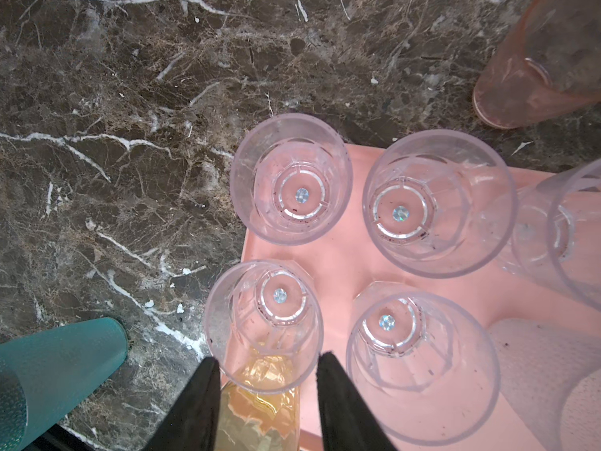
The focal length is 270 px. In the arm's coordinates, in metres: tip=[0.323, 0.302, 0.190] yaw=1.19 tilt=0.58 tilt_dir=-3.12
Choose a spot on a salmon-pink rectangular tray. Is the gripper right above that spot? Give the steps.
Salmon-pink rectangular tray: at (342, 259)
Going straight down, the gripper lands at: (310, 283)
Error right in the image ≈ 0.031 m
Error up in the image ≈ 0.022 m
Image right, in the arm's axes = (cos(yaw), sin(yaw)) = (cos(1.19), sin(1.19)) = (0.372, 0.928)
Image up, in the arm's axes = (-sin(yaw), cos(yaw)) = (-0.928, 0.372)
Move = error right × image right + error up × image up = 0.031 × (0.372, 0.928) + 0.022 × (-0.928, 0.372) = (-0.009, 0.037) m
Goal = tip + move = (0.323, 0.302) + (-0.009, 0.037) = (0.314, 0.339) m
Length of the move = √((-0.009)² + 0.037²) = 0.038 m
Lined up (within 0.02 m)? 0.038 ≥ 0.02, so no
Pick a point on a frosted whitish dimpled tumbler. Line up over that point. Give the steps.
Frosted whitish dimpled tumbler: at (291, 164)
Going straight down, the gripper lands at: (310, 283)
Error right in the image ≈ -0.015 m
Error up in the image ≈ 0.108 m
Image right, in the arm's axes = (cos(yaw), sin(yaw)) = (cos(1.19), sin(1.19)) = (0.372, 0.928)
Image up, in the arm's axes = (-sin(yaw), cos(yaw)) = (-0.928, 0.372)
Move = error right × image right + error up × image up = -0.015 × (0.372, 0.928) + 0.108 × (-0.928, 0.372) = (-0.106, 0.026) m
Goal = tip + move = (0.323, 0.302) + (-0.106, 0.026) = (0.217, 0.328) m
Length of the move = √((-0.106)² + 0.026²) = 0.109 m
Lined up before the move (within 0.02 m)? 0.109 ≥ 0.02, so no
